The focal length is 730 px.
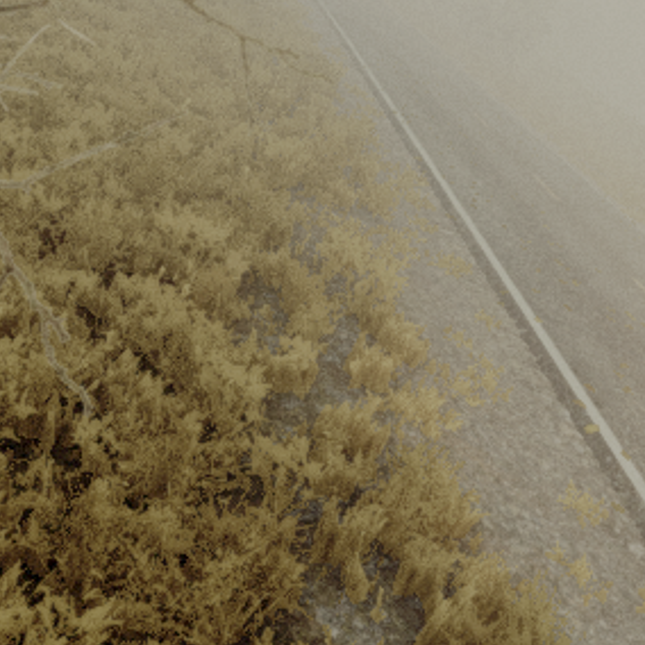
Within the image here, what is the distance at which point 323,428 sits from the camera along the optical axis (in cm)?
554

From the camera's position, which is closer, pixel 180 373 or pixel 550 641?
pixel 550 641

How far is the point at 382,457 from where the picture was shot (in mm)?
5787

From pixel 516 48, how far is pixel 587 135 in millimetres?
16000

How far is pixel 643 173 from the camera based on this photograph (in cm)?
2882

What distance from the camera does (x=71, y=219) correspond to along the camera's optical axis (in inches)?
246

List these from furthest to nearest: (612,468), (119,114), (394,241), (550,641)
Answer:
(394,241)
(119,114)
(612,468)
(550,641)

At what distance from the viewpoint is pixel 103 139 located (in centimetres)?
840

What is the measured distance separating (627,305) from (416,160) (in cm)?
497

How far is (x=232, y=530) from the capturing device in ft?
13.1

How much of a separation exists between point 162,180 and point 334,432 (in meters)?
3.71

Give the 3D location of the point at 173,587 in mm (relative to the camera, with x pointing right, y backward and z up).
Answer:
(-715, -4019, -1297)

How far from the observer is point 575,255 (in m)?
12.3

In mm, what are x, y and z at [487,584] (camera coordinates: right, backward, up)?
(1141, -5074, -1731)

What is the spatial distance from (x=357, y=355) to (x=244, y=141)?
4.29 meters

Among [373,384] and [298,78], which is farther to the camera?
[298,78]

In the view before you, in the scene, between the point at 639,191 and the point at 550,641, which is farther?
the point at 639,191

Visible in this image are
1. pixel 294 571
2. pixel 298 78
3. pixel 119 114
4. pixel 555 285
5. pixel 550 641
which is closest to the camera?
pixel 294 571

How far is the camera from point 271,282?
7368 millimetres

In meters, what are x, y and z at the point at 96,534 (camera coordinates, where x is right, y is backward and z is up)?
(-1.14, -4.16, -1.06)

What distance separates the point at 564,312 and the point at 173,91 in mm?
6355

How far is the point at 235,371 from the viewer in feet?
16.7

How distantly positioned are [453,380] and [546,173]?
12.3 meters
